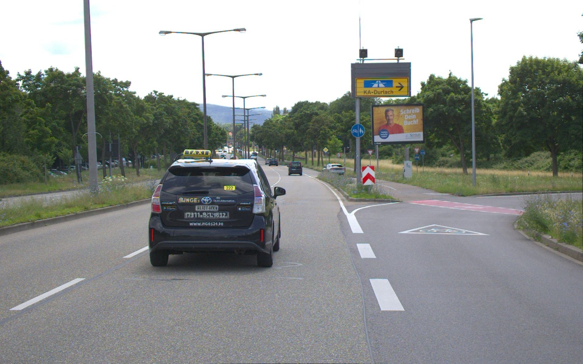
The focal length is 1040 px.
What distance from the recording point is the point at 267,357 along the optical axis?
797cm

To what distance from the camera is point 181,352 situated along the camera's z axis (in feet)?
26.7

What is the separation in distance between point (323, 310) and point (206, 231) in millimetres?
3382

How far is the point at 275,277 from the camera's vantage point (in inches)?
529

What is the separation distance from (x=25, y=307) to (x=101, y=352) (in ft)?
8.69

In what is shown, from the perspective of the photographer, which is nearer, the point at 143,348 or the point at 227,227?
the point at 143,348

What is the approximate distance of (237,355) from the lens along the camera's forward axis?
26.3ft

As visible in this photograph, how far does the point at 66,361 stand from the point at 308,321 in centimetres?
278

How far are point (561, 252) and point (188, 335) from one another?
34.6ft

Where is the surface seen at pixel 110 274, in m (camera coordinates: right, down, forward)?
(-2.34, 1.25, 13.57)

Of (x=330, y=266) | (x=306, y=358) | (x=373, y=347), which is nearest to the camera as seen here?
(x=306, y=358)

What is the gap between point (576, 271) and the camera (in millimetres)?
14584

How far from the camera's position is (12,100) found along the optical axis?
211 feet

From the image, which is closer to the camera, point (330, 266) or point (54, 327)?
point (54, 327)

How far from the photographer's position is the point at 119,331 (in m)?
9.06

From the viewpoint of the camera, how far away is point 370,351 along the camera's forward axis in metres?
8.36

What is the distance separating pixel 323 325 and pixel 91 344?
224cm

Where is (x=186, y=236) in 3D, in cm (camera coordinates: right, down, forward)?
(-134, 76, 1350)

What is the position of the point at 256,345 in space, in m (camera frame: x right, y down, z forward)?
(-0.27, 1.36, 8.53)

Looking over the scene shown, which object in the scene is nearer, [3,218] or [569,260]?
[569,260]

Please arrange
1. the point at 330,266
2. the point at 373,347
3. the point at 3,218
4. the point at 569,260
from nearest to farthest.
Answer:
the point at 373,347 → the point at 330,266 → the point at 569,260 → the point at 3,218

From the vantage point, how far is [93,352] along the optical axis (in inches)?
318

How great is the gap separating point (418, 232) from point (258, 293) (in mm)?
11016
